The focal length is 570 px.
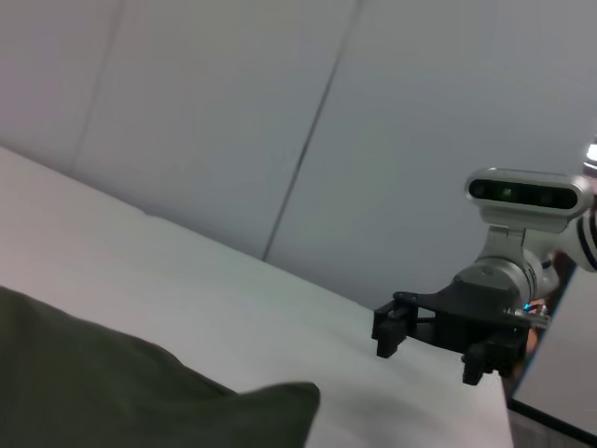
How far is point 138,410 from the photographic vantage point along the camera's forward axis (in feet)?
1.145

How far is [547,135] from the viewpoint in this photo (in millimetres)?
795

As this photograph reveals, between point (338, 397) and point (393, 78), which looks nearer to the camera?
point (338, 397)

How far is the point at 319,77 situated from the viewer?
2.839 ft

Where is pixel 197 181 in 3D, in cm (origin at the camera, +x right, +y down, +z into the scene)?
(-15.6, -7.6, 93.4)

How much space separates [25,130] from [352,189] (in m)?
0.585

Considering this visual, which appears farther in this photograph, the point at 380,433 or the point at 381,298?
the point at 381,298

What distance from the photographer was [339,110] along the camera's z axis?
33.97 inches

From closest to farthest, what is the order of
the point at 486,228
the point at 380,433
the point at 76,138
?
the point at 380,433 → the point at 486,228 → the point at 76,138

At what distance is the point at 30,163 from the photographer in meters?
0.973

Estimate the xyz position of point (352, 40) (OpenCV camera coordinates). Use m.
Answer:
(0.089, -0.278, 0.848)

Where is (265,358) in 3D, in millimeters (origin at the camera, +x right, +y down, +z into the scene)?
(-26, 127, 552)

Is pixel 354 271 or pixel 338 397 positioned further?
pixel 354 271

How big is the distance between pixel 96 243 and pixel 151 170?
27.4 cm

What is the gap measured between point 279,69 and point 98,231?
36.5 centimetres

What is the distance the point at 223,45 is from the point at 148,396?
26.30 inches

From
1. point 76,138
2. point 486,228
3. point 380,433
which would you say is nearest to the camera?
point 380,433

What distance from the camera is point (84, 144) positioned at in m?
0.980

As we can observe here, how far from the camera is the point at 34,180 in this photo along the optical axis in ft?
2.898

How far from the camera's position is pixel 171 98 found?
0.931 meters

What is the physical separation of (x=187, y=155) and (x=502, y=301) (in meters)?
0.614

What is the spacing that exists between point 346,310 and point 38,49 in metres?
0.685

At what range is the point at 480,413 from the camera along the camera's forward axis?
2.000 feet
